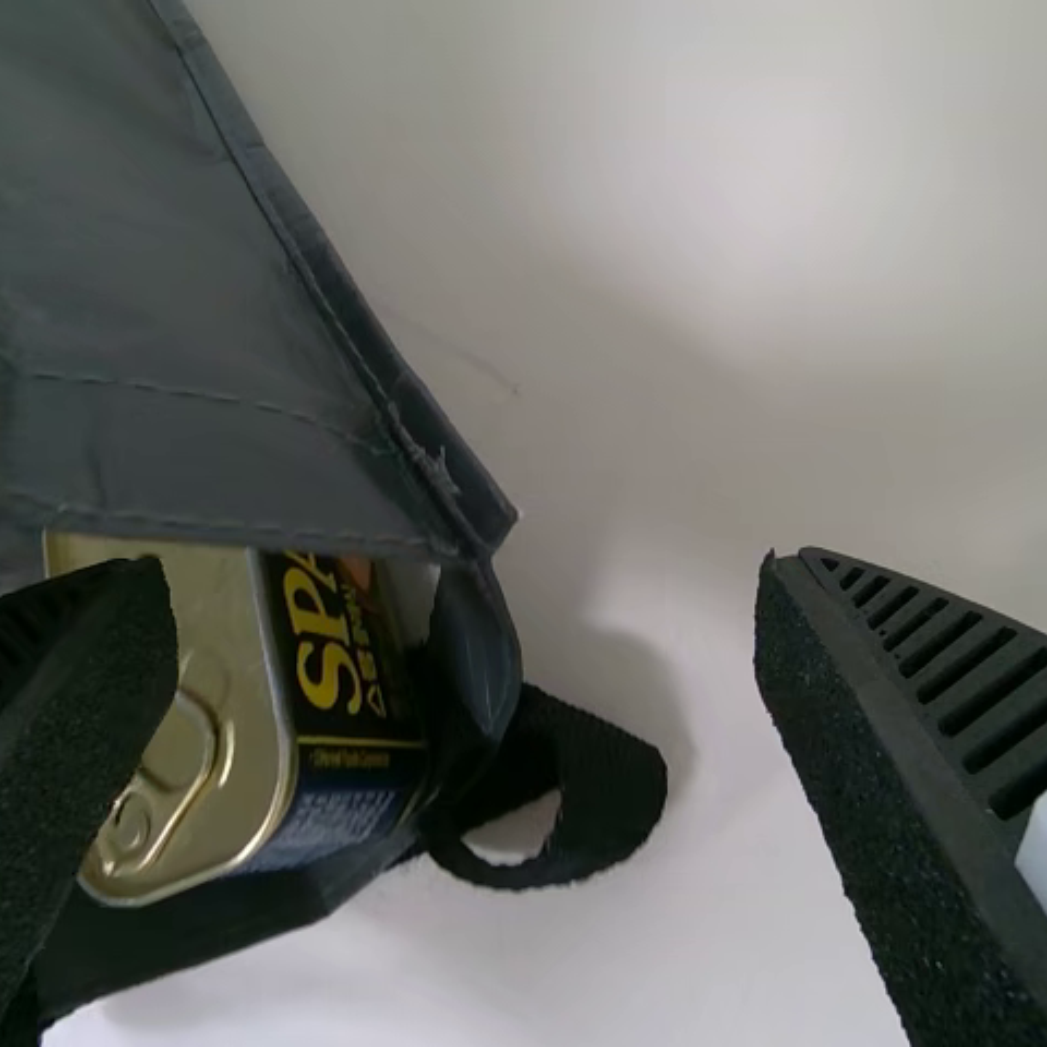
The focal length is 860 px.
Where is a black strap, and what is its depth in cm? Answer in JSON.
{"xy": [605, 773], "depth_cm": 16.2}
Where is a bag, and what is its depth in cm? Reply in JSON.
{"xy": [101, 328], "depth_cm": 11.5}
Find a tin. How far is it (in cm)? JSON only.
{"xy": [286, 757], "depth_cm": 14.7}
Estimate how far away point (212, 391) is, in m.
0.118
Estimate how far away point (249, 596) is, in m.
0.158
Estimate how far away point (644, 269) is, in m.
0.191
